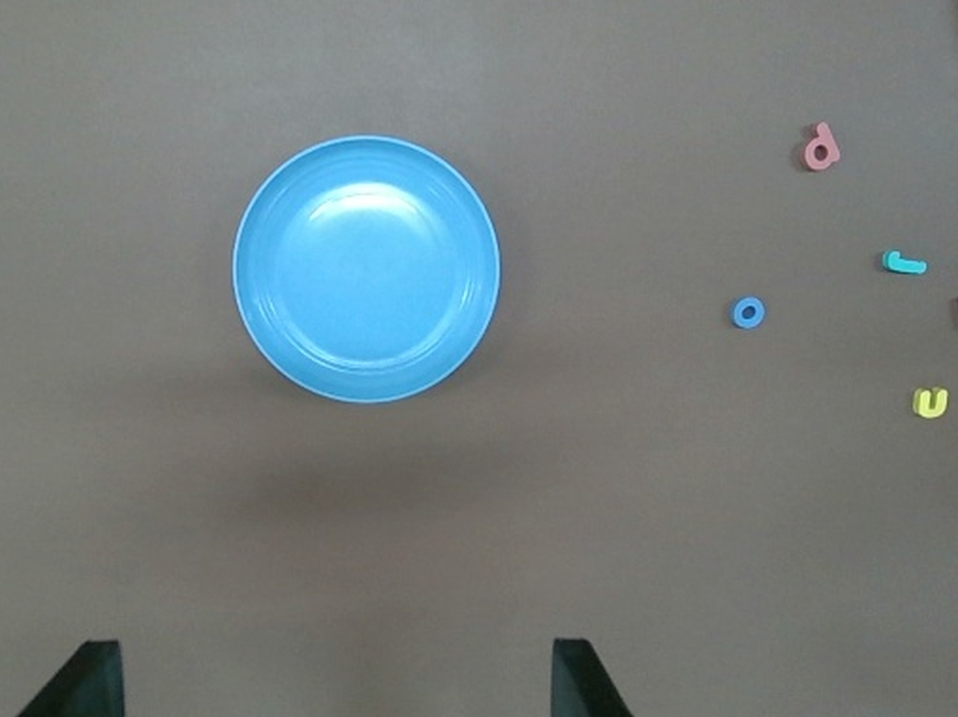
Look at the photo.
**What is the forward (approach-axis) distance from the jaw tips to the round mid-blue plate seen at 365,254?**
401 millimeters

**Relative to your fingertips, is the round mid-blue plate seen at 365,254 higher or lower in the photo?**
higher

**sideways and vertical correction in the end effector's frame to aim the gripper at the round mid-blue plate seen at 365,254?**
6 millimeters left; 123 millimeters up

